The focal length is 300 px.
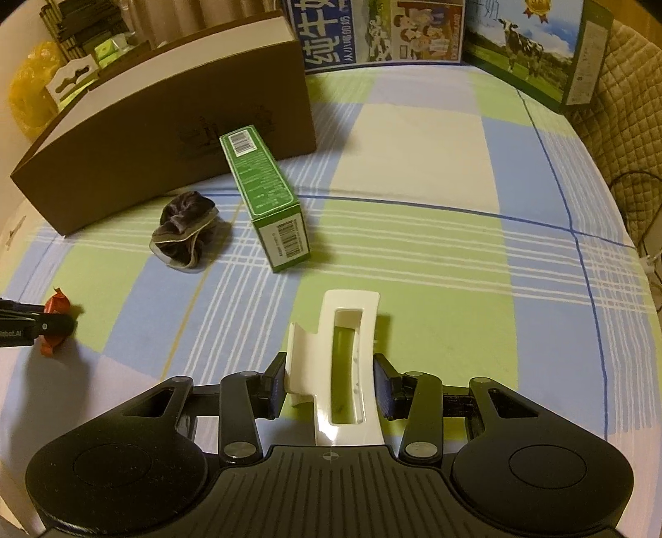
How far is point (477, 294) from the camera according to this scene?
192 millimetres

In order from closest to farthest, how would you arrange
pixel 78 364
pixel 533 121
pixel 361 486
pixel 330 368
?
pixel 361 486 → pixel 330 368 → pixel 78 364 → pixel 533 121

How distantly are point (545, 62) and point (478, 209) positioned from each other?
0.31 m

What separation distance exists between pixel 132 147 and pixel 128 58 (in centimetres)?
27.1

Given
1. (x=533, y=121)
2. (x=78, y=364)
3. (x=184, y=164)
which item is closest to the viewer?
(x=78, y=364)

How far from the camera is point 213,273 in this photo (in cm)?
22.4

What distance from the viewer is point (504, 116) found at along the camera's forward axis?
11.98 inches

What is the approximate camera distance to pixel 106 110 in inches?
7.15

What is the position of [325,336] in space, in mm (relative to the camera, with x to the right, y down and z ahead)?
(-2, 23, 143)

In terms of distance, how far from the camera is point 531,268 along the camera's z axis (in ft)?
0.65

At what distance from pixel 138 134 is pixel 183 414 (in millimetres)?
261

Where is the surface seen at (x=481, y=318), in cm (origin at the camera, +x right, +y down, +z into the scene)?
(9.7, 2.0, 18.3)

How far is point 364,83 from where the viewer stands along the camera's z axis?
36.6 centimetres

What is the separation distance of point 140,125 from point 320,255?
0.661 ft

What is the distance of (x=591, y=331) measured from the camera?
163 millimetres

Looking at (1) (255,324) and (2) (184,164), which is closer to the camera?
(1) (255,324)

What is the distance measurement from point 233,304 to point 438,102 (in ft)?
1.11

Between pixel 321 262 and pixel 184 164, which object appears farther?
pixel 184 164

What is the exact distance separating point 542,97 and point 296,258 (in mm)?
440

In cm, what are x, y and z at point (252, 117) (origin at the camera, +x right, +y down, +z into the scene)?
(-6.9, -14.8, 23.7)

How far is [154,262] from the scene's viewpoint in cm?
23.9

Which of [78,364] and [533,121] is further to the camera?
[533,121]

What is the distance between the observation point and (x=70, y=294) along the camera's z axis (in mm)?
233
